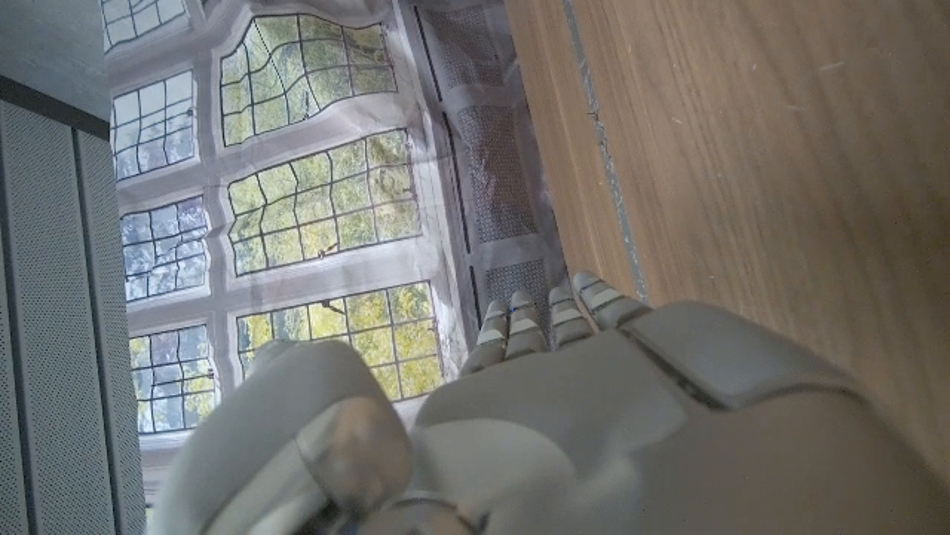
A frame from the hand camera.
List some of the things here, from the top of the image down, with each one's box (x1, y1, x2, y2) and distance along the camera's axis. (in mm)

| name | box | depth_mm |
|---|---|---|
| grey perforated panel | [428, 6, 503, 88] | 565 |
| leaded glass window | [221, 15, 396, 146] | 548 |
| leaded glass window | [111, 71, 194, 180] | 634 |
| grey perforated panel | [457, 106, 536, 242] | 523 |
| leaded glass window | [229, 131, 420, 275] | 521 |
| grey perforated panel | [77, 132, 145, 534] | 1178 |
| leaded glass window | [120, 196, 208, 302] | 625 |
| grey perforated panel | [485, 259, 551, 337] | 527 |
| leaded glass window | [238, 282, 441, 401] | 518 |
| leaded glass window | [129, 325, 215, 434] | 589 |

